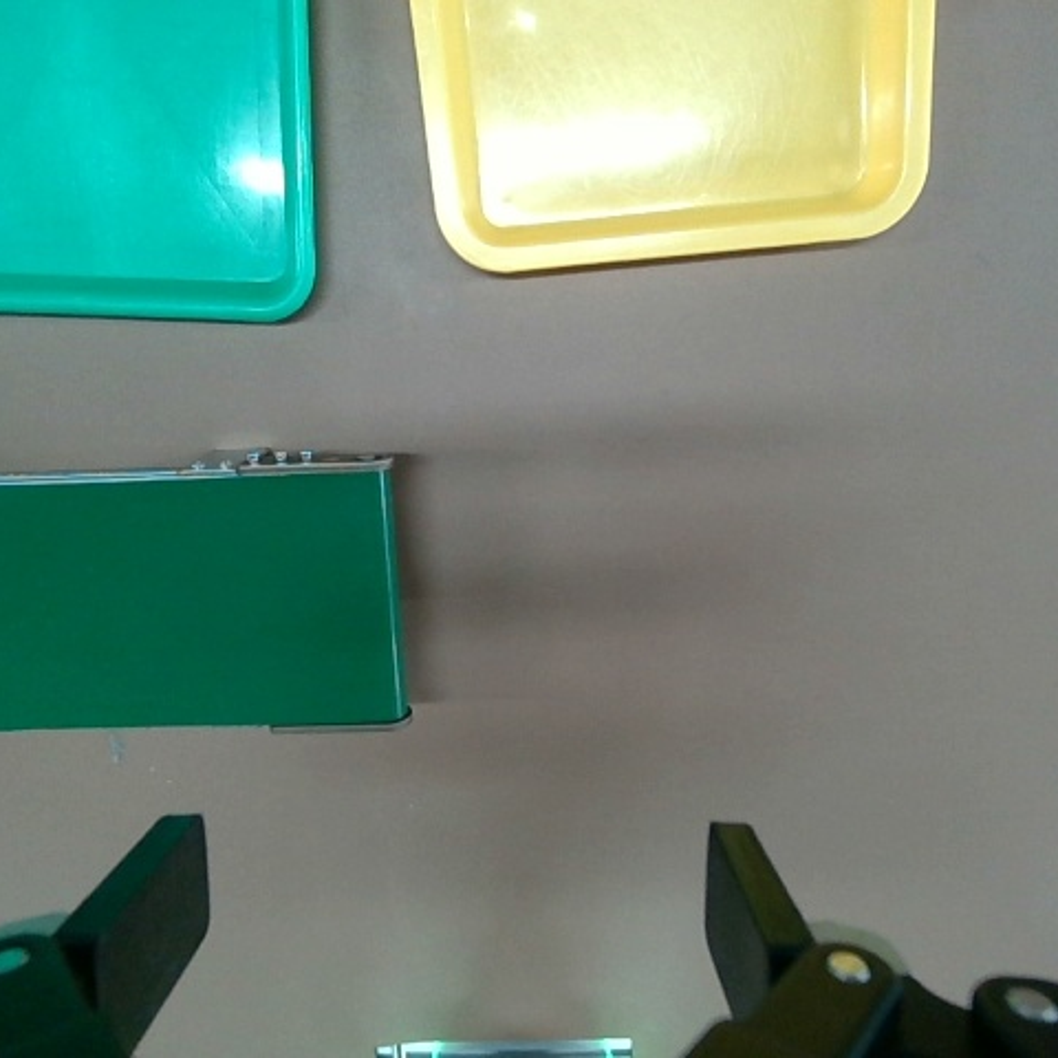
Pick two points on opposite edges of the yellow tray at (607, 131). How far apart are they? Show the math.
Actual size ≈ 26.5 cm
Opposite edges: (428, 135), (929, 135)
Apparent size = 929 − 428 = 501 px
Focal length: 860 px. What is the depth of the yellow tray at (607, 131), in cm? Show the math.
Distance = focal length × actual size ÷ apparent size = 860 × 26.5 ÷ 501 = 45.5 cm
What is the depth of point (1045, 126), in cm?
46.6
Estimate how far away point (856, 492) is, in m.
0.525
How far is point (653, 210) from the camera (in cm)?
47.9
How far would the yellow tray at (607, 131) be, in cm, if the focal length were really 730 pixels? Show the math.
Distance = focal length × actual size ÷ apparent size = 730 × 26.5 ÷ 501 = 38.6 cm
